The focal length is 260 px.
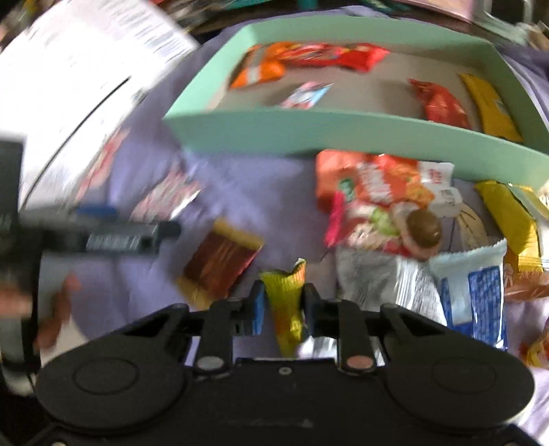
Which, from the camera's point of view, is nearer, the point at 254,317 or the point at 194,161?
the point at 254,317

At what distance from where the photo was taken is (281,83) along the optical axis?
0.292m

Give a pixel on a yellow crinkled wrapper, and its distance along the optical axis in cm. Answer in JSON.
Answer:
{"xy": [286, 302], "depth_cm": 13.0}

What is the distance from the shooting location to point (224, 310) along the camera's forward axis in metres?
0.084

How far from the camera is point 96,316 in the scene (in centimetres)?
20.5

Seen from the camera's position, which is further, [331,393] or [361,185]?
[361,185]

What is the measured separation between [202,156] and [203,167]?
0.019 meters

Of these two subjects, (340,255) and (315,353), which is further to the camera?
(340,255)

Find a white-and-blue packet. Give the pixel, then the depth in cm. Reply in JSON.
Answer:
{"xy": [473, 292], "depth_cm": 12.1}

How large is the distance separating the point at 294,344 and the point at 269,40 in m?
0.418

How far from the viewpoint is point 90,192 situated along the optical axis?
1.002 feet

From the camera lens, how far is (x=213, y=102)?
0.952 feet

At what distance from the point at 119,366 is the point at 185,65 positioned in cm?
52.7

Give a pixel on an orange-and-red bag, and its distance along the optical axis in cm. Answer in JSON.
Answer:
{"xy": [373, 191], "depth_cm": 18.9}

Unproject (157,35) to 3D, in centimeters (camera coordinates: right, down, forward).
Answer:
(-33.2, -50.2, 46.5)

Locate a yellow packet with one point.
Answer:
(511, 223)

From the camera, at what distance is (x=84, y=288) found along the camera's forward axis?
0.226m

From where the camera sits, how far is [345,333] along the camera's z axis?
71 millimetres

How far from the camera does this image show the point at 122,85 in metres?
0.426

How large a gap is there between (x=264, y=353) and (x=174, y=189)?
188mm

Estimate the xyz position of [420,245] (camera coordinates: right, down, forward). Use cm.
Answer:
(10.2, 1.3, 17.2)
